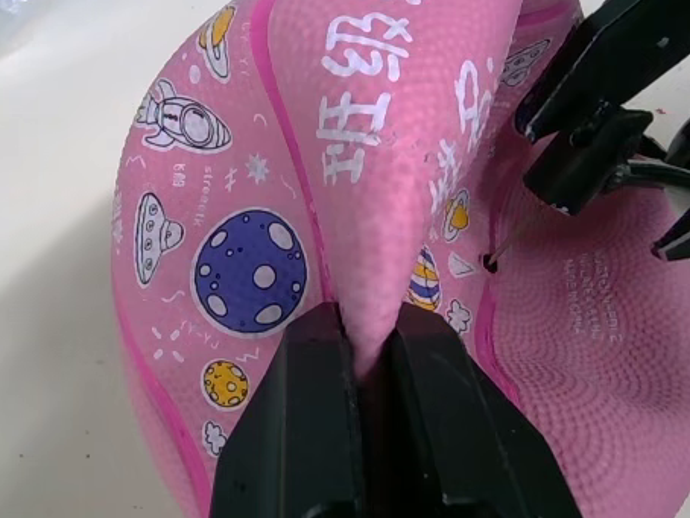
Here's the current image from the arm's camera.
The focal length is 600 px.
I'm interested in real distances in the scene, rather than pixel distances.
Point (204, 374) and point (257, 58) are 62 mm apart.
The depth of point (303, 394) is 67 mm.
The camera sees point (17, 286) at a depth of 237 mm.
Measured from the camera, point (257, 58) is 103 mm away.
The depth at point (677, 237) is 130 mm.
